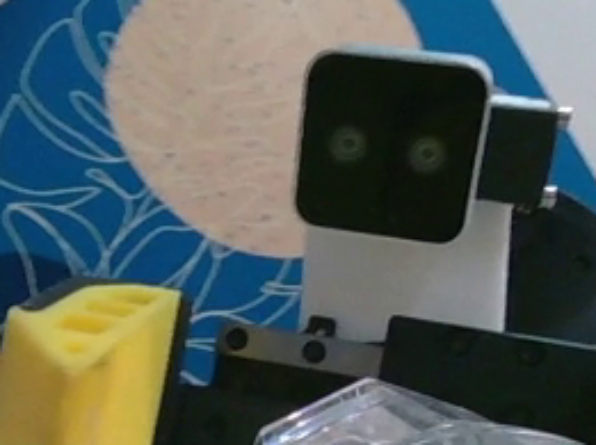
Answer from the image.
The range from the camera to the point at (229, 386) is 0.22 m.
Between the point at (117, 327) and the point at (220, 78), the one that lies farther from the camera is the point at (220, 78).
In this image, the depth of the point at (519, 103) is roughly 0.21 m.
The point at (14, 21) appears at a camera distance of 0.67 m.
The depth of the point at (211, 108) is 0.68 m.
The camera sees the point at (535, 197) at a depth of 0.22 m.
